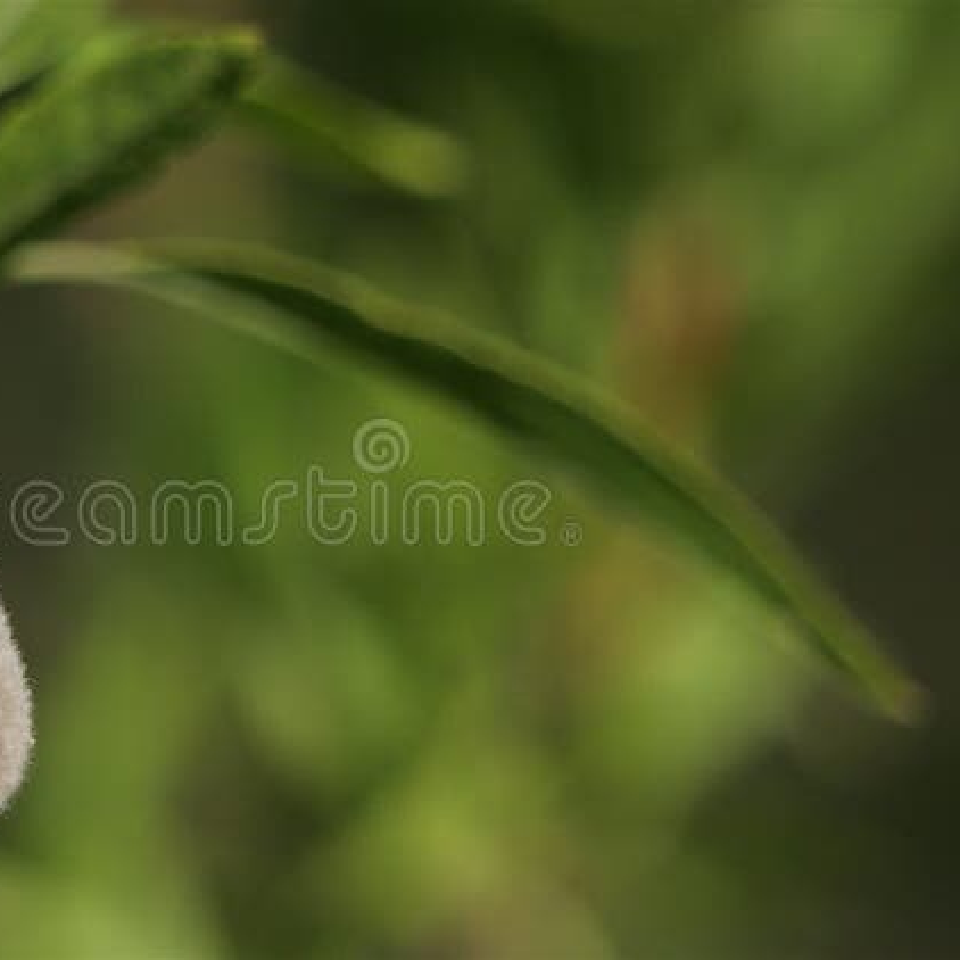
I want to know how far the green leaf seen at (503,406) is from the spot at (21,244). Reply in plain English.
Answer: They're about 2.7 centimeters apart.
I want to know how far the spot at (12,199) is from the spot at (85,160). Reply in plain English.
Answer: They're about 0.4 centimeters apart.
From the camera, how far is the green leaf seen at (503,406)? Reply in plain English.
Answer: The camera is 18.4 centimeters from the green leaf seen at (503,406).
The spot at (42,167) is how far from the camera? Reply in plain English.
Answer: The depth is 18.2 centimeters.
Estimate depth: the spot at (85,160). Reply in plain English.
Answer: Depth: 18.2 centimeters.
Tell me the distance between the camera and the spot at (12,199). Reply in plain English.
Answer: I'd estimate 18.3 centimeters.
